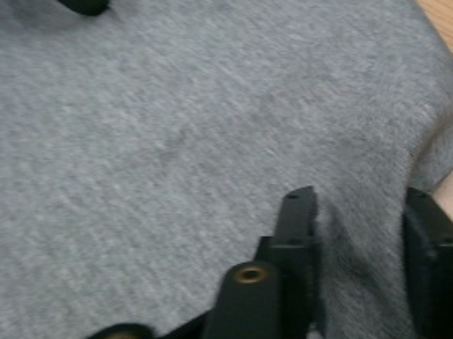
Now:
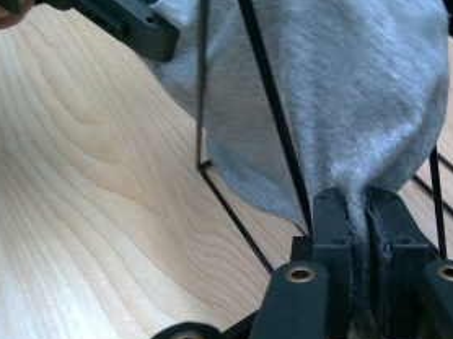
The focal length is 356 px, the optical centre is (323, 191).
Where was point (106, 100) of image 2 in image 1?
out of view
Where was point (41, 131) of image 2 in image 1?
out of view
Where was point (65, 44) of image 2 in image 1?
out of view
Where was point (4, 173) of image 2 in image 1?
out of view
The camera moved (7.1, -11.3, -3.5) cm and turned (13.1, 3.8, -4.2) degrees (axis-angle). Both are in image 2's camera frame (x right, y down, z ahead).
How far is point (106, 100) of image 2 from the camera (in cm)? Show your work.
Same point in image 1: out of view, so can't triangulate
Depth by eye ≈ 30.4 cm
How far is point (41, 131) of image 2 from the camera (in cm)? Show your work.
Same point in image 1: out of view, so can't triangulate
Depth by eye ≈ 28.1 cm
